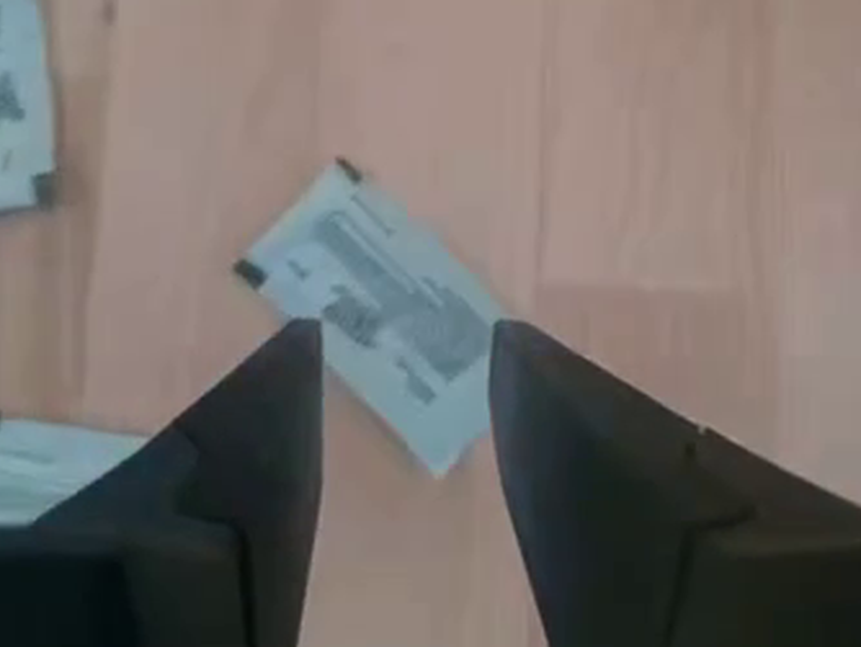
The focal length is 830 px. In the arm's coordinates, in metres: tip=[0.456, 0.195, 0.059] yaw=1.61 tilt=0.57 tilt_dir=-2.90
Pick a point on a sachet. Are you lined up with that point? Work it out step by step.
Sachet: at (377, 315)
Where the gripper would land: (414, 389)
Error right in the image ≈ -0.007 m
Error up in the image ≈ 0.015 m
Image right, in the arm's axes = (cos(yaw), sin(yaw)) = (cos(1.61), sin(1.61)) = (-0.039, 0.999)
Image up, in the arm's axes = (-sin(yaw), cos(yaw)) = (-0.999, -0.039)
Move = error right × image right + error up × image up = -0.007 × (-0.039, 0.999) + 0.015 × (-0.999, -0.039) = (-0.015, -0.008) m
Target = tip + move = (0.456, 0.195) + (-0.015, -0.008) = (0.441, 0.187) m
Distance to move = √((-0.015)² + (-0.008)²) = 0.017 m
Lined up (within 0.02 m)? 0.017 < 0.02, so yes
